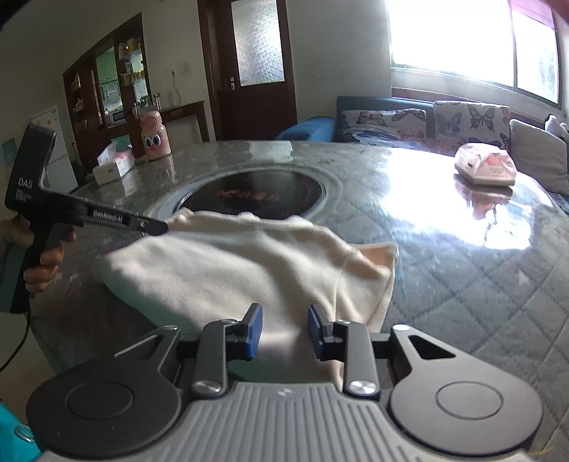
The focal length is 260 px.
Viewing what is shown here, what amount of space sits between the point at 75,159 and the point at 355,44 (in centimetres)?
434.8

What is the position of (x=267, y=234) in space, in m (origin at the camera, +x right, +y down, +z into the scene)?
(-0.017, -0.012, 0.259)

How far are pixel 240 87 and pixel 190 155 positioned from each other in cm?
203.3

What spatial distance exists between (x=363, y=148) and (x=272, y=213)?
1.192 ft

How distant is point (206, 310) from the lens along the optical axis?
166mm

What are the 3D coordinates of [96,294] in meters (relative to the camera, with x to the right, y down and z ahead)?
(-0.209, 0.054, 0.238)

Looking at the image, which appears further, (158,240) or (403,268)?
(158,240)

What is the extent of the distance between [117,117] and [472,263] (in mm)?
4922

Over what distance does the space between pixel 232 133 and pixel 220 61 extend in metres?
0.80

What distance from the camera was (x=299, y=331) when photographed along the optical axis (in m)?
0.15

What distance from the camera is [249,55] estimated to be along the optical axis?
7.015ft

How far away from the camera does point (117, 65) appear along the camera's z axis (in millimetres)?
2310

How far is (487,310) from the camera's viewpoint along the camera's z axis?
176mm

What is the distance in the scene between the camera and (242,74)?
2.26 m

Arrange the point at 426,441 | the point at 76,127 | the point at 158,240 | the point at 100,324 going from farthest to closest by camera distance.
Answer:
the point at 76,127
the point at 158,240
the point at 100,324
the point at 426,441

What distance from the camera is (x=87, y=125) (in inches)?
121.53

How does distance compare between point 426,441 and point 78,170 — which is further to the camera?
point 78,170

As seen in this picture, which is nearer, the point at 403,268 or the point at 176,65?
the point at 403,268

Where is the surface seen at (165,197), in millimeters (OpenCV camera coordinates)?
(-219, -90, 448)

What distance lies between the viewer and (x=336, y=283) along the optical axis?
0.19 m

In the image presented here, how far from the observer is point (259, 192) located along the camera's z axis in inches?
16.50

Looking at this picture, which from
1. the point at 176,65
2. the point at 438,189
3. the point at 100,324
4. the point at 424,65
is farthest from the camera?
the point at 176,65
